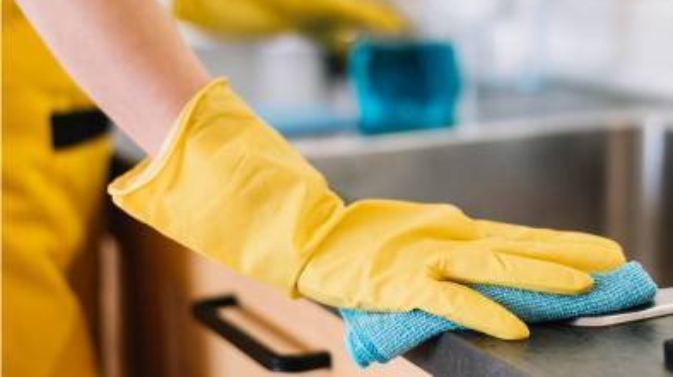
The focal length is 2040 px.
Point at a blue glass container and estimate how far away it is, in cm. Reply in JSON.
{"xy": [405, 84], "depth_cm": 176.5}
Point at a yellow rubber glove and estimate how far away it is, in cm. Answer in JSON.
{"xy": [335, 239], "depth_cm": 119.5}
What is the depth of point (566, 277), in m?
1.135
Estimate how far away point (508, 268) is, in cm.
113.8
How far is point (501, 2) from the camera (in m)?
2.023
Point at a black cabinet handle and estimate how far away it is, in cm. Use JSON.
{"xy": [251, 343], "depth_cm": 134.8}
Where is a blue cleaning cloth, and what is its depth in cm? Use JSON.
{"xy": [521, 302], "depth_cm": 112.9}
